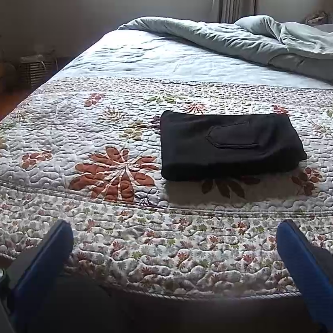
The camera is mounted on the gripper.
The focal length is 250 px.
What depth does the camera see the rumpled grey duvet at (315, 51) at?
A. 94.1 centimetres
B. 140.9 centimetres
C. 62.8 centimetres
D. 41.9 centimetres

A.

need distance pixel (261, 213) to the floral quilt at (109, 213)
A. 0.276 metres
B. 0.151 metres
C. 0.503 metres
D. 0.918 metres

A.

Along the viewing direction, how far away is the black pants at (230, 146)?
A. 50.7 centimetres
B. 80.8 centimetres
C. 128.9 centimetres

A.

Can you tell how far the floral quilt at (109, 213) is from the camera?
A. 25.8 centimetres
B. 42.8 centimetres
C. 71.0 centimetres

B.

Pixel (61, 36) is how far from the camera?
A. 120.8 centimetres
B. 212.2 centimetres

B.

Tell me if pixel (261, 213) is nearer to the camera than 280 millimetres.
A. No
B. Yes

A.

